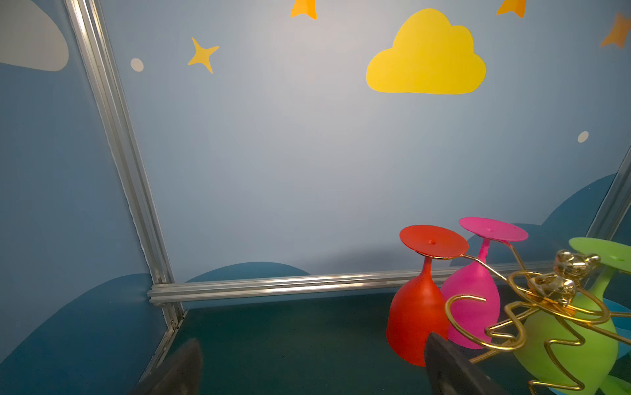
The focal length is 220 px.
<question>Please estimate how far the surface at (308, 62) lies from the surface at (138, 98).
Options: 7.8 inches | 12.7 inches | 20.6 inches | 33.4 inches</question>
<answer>12.7 inches</answer>
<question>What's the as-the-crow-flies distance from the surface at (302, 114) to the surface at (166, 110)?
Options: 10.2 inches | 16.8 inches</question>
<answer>10.2 inches</answer>
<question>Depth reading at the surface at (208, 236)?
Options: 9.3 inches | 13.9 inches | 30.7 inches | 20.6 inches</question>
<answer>20.6 inches</answer>
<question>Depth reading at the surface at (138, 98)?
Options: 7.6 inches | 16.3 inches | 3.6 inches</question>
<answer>16.3 inches</answer>
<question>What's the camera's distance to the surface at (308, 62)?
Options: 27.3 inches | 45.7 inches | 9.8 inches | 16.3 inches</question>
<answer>16.3 inches</answer>
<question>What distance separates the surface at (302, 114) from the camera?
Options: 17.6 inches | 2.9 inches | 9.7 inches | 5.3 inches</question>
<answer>17.6 inches</answer>
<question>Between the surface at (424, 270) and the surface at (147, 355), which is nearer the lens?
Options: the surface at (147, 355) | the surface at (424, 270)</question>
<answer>the surface at (424, 270)</answer>
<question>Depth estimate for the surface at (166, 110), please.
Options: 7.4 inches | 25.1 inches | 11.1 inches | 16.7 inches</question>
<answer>16.7 inches</answer>
